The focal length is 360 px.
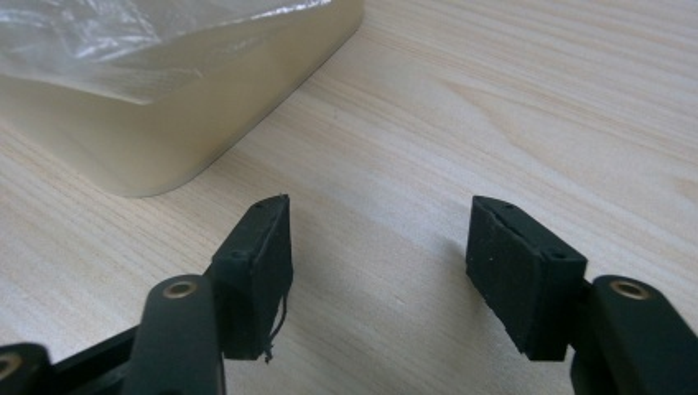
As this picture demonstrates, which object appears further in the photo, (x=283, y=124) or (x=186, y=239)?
(x=283, y=124)

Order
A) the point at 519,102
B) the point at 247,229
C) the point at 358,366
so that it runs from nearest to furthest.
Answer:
the point at 247,229, the point at 358,366, the point at 519,102

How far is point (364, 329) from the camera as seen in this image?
0.331 feet

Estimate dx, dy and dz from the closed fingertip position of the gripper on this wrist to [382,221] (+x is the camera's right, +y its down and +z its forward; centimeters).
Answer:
(0.2, 0.1, 0.5)

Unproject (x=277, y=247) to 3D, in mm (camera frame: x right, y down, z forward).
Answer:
(-15, 11, 77)

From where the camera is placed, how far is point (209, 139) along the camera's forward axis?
0.392 feet

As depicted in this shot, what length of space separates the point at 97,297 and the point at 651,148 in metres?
0.193

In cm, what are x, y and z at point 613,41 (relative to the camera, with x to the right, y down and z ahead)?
(11.8, -6.9, 15.9)

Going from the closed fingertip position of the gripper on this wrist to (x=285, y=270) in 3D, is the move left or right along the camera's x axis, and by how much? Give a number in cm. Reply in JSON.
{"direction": "left", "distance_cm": 2.3}

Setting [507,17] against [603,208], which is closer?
[603,208]

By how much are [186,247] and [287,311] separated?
0.039m

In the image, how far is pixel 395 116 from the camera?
0.139 meters

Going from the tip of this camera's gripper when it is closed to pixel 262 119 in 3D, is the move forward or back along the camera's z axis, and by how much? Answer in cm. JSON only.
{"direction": "forward", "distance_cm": 2.5}

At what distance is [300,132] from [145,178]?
0.055 m

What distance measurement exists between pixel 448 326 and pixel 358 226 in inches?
1.59

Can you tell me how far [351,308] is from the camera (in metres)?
0.104

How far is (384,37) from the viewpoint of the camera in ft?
0.533

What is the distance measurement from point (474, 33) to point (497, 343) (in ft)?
0.436

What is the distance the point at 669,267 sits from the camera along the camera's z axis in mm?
109

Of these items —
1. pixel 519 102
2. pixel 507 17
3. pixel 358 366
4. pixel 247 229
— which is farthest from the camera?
pixel 507 17

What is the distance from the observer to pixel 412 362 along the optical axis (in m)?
0.097

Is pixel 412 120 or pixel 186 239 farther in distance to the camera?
pixel 412 120

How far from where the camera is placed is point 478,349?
98 millimetres

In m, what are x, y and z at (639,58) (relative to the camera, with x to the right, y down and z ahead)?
(0.126, -0.060, 0.153)

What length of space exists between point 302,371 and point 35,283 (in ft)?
0.281

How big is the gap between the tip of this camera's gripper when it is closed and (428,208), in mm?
20

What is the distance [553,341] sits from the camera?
0.067 meters
